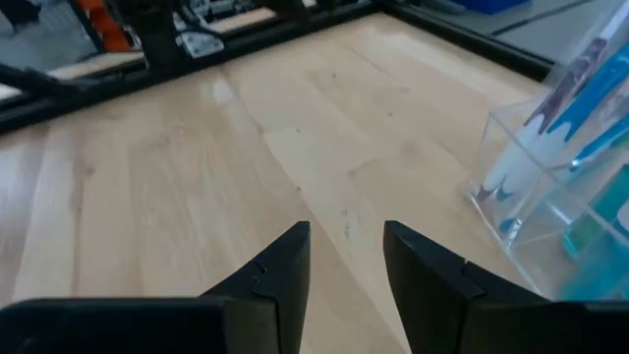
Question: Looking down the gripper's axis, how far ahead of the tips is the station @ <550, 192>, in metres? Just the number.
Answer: 0.075

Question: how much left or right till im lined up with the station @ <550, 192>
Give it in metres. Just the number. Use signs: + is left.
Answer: -0.128

